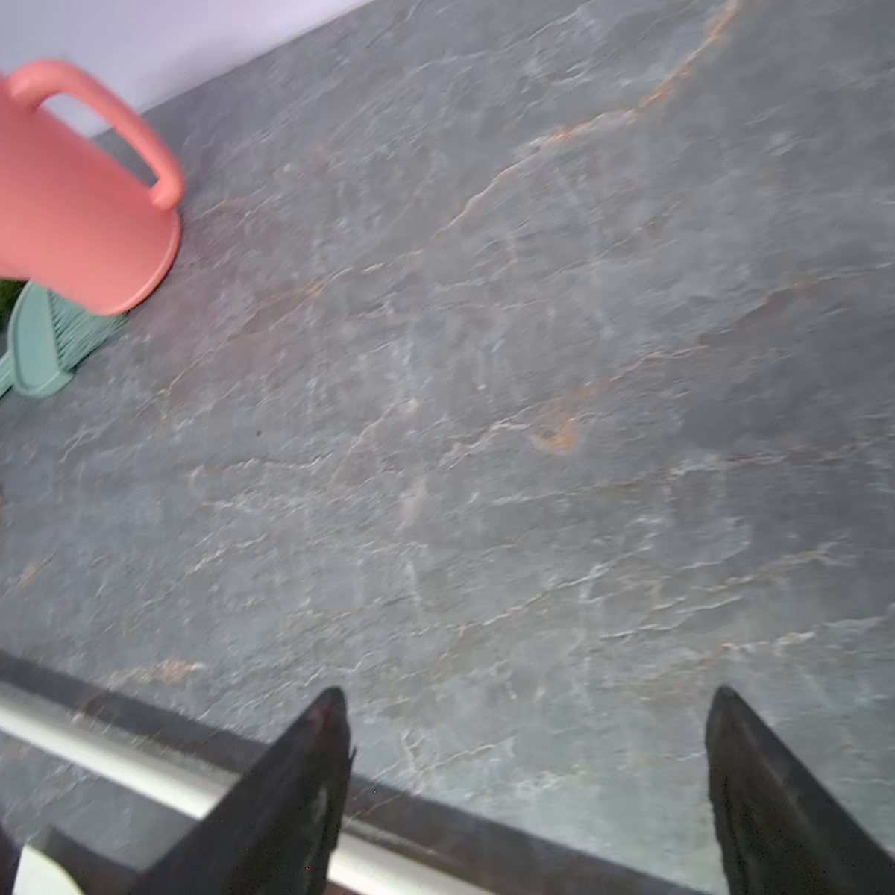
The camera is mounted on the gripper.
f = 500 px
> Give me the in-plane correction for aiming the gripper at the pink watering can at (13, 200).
290 mm left, 72 mm up
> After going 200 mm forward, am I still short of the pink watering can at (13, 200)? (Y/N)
Y
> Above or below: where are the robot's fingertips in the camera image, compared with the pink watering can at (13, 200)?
below
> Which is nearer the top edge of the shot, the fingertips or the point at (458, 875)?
the fingertips
